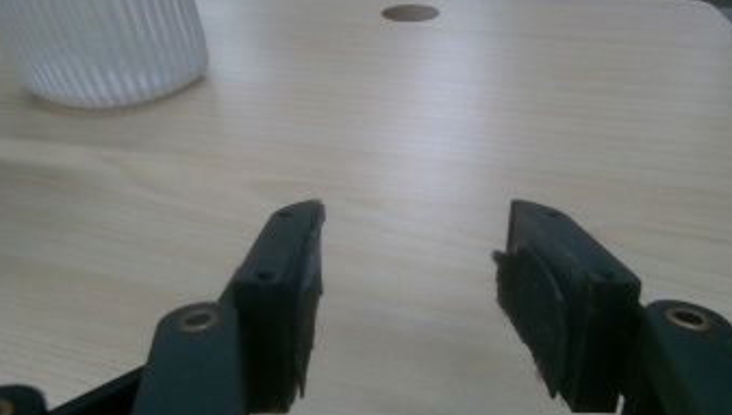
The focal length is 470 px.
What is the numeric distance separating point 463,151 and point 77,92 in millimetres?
220

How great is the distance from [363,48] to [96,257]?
224mm

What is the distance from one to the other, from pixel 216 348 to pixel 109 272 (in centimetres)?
14.4

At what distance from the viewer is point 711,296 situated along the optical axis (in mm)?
153

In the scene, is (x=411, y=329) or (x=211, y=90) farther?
(x=211, y=90)

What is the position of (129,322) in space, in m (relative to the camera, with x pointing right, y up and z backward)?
(-0.081, -0.039, -0.162)

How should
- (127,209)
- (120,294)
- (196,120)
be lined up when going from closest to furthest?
(120,294), (127,209), (196,120)

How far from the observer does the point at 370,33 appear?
1.175 ft

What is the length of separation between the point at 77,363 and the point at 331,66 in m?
0.231

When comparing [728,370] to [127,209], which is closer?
[728,370]

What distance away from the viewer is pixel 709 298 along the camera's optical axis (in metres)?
0.152

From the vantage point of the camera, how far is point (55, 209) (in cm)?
21.5

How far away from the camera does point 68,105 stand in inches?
11.64

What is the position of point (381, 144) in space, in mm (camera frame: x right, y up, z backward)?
(8, 32, -237)

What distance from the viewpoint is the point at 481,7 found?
15.19 inches

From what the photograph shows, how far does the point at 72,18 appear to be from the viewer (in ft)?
0.782

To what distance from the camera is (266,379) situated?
74 millimetres
